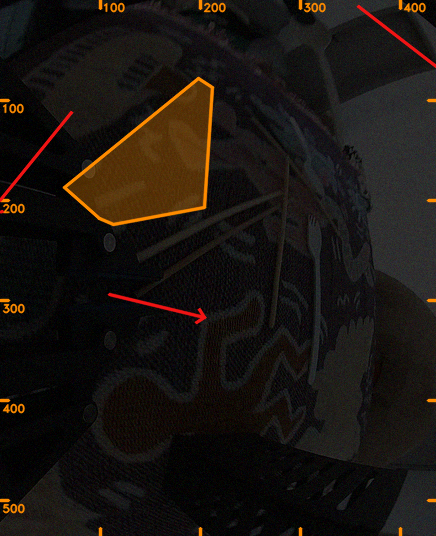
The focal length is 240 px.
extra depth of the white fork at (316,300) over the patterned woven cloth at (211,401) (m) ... 0.09
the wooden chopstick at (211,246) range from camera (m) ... 0.16
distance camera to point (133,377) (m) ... 0.11
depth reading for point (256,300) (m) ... 0.18
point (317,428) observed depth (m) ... 0.21
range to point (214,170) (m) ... 0.18
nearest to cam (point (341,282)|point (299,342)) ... point (299,342)
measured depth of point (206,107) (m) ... 0.19
